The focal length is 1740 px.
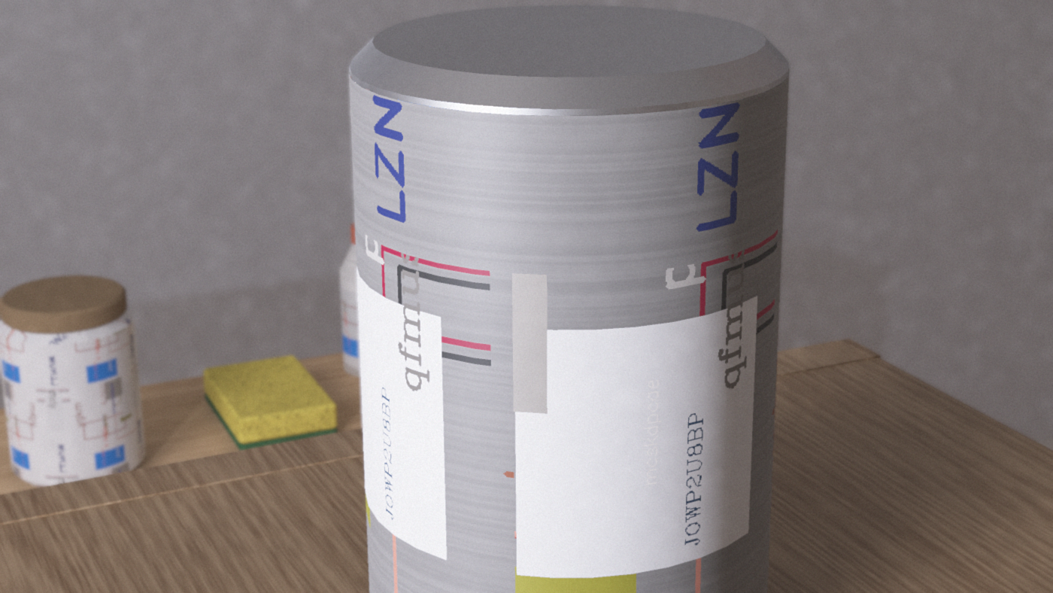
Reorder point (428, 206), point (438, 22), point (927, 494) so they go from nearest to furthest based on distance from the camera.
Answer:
point (428, 206), point (438, 22), point (927, 494)

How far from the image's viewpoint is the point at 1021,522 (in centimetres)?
36.5

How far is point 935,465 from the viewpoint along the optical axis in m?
0.392

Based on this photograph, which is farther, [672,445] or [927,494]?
[927,494]

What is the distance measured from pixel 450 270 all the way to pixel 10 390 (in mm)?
943

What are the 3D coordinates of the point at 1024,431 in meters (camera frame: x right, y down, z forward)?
(0.967, 0.262, 3.382)

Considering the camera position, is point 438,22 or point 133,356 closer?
point 438,22

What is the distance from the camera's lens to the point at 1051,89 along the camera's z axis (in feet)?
10.365

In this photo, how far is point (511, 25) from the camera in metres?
0.303

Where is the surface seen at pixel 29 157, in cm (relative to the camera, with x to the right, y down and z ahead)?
(-68.8, -19.2, 240.9)

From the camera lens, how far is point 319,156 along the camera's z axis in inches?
102.00

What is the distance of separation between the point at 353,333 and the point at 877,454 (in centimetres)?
97.8

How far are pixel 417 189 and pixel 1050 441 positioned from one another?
267mm

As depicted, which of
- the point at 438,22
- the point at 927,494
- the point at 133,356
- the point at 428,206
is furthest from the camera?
the point at 133,356

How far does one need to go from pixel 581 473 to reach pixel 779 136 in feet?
0.209

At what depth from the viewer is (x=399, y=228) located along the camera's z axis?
0.913ft

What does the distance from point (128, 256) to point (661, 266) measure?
7.607 feet

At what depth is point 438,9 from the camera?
8.544 feet

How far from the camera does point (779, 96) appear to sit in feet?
0.920

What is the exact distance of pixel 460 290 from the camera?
0.273 metres

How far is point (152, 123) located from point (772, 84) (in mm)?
2274

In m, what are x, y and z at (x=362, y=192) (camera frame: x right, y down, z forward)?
(-0.027, -0.017, 0.288)

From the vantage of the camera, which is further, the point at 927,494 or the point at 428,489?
the point at 927,494
